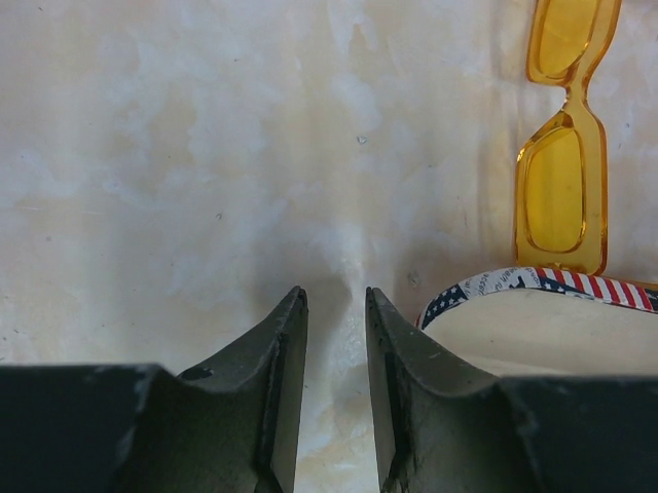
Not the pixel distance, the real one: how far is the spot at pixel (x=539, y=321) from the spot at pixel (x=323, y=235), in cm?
approx. 11.4 centimeters
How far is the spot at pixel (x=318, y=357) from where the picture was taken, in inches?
approx. 6.2 inches
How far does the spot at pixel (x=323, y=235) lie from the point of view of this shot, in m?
approx. 0.158 meters
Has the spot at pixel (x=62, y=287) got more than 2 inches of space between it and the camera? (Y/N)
Y
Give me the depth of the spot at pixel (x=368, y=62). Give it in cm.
approx. 16.3 centimeters
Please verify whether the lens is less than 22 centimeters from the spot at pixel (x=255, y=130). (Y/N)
Y
